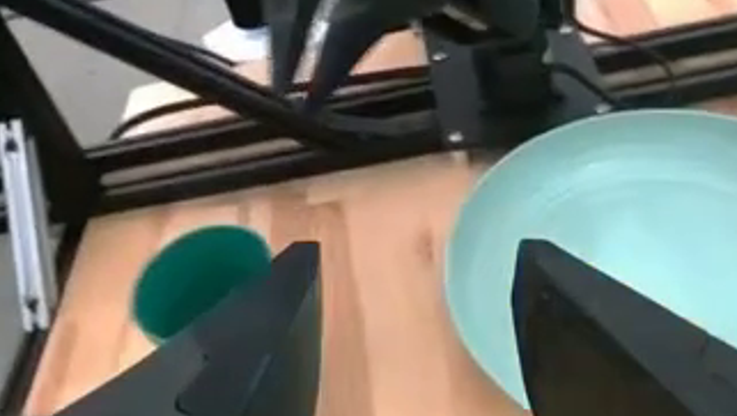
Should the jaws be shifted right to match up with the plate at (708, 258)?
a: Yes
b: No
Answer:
a
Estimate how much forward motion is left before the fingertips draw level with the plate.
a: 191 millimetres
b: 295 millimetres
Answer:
b
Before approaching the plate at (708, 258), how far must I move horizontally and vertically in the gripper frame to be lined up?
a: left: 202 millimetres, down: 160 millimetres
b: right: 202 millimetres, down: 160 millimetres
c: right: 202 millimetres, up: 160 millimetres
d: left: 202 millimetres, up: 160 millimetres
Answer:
b
